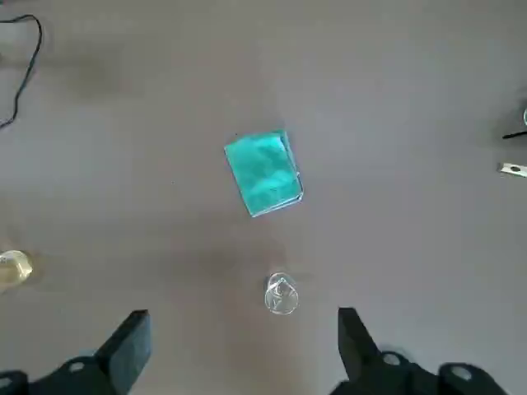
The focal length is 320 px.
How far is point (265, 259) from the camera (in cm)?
63.4
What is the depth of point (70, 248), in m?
0.65
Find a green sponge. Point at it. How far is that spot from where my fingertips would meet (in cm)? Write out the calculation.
Where the fingertips would meet: at (247, 310), depth ≈ 15.6 cm
Green sponge: at (263, 174), depth ≈ 60.3 cm
Ahead = object depth − fingertip depth = 60.3 − 15.6 = 44.7 cm
Right of the fingertips ≈ 0.7 cm
Down from the fingertips ≈ -10.2 cm
Distance = √(ahead² + right² + down²) = √(44.7² + 0.7² + (-10.2)²) = 45.9 cm
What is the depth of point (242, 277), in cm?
64.0
